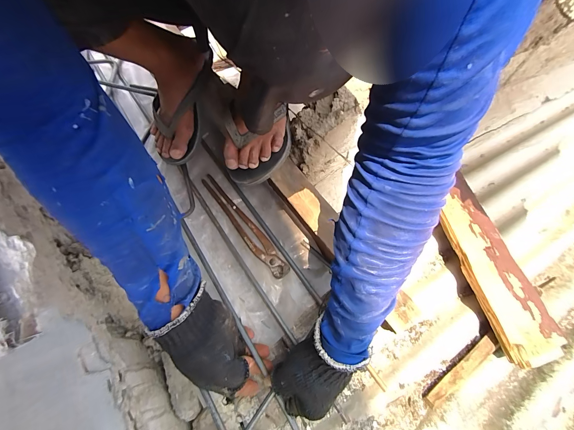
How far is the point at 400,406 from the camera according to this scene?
1.345 feet

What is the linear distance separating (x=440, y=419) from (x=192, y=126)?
63.8cm

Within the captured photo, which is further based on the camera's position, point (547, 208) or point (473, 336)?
point (547, 208)

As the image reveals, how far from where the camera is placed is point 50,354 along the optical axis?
7.15 inches

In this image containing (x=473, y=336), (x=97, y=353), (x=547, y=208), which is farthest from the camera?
(x=547, y=208)

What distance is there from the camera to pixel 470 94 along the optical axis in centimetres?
16.1

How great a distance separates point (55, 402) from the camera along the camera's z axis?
16.7cm

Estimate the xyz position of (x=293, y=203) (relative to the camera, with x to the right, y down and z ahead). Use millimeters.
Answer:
(11, -19, 421)

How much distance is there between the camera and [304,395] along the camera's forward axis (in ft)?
0.956

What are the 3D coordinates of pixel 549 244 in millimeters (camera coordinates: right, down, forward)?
(591, 67, 588)

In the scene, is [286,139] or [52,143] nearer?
[52,143]

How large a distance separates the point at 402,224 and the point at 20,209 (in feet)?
1.441

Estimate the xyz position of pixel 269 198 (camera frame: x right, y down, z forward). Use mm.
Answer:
(-31, -31, 501)

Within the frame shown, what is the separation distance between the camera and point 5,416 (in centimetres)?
15.1

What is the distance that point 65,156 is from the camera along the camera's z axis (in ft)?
0.708

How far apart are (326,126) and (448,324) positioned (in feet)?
1.381

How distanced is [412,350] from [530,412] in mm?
199

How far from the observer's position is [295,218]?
0.483m

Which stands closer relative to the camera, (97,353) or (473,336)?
(97,353)

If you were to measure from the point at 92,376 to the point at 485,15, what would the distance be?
31.1cm

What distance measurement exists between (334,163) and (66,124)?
382mm

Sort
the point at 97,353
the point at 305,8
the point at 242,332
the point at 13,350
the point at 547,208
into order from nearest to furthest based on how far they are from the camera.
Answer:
the point at 305,8
the point at 13,350
the point at 97,353
the point at 242,332
the point at 547,208

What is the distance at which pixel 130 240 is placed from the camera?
9.97 inches
